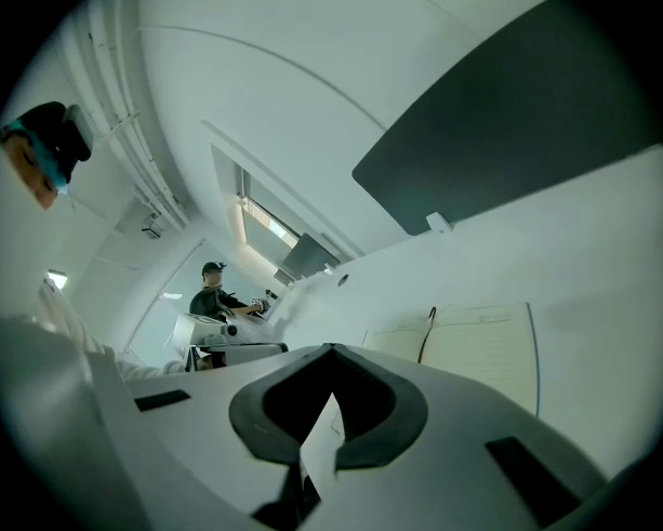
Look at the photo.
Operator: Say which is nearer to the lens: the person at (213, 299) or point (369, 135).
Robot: point (369, 135)
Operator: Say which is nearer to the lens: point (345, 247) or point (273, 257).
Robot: point (345, 247)
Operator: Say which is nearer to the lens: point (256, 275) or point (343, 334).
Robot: point (343, 334)
